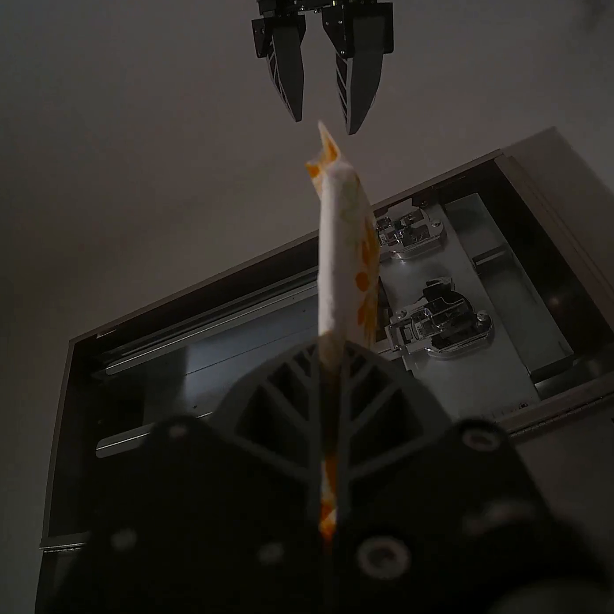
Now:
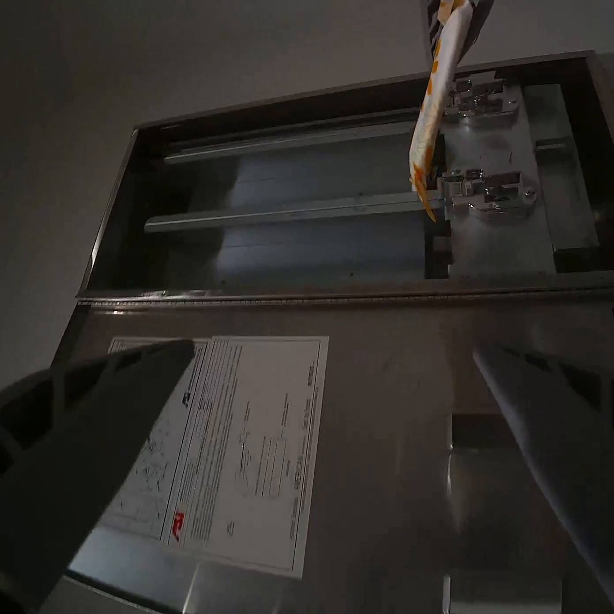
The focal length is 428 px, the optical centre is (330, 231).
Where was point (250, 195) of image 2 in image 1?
[204, 385]
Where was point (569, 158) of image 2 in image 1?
[512, 264]
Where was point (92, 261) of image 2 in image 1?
[49, 503]
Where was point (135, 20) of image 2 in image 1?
[59, 227]
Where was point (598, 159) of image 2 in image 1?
[540, 258]
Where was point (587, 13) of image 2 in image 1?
[483, 111]
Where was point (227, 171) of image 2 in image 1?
[175, 364]
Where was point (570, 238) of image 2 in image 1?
[541, 352]
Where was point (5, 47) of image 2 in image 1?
out of view
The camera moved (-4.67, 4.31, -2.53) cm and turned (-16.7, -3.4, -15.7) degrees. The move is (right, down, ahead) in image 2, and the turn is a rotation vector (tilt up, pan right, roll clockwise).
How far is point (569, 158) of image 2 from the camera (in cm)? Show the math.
In image 1: (512, 264)
Lens distortion: too large to triangulate
Depth by eye ≈ 44.1 cm
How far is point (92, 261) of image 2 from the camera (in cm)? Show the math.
In image 1: (49, 503)
Lens distortion: too large to triangulate
Depth by eye ≈ 54.9 cm
